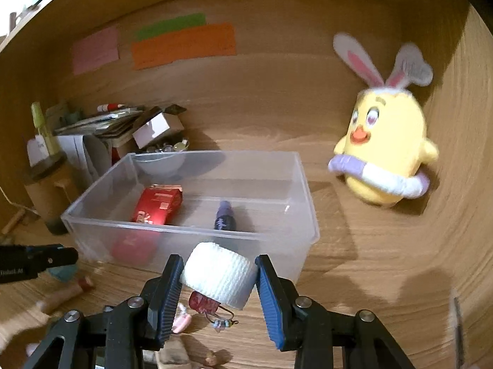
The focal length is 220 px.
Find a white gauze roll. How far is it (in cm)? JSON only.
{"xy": [221, 274], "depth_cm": 9.9}
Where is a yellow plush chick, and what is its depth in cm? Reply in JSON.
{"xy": [386, 135], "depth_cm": 20.2}
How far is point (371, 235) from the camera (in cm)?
23.0
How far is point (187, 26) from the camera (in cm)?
28.6
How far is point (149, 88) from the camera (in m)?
0.375
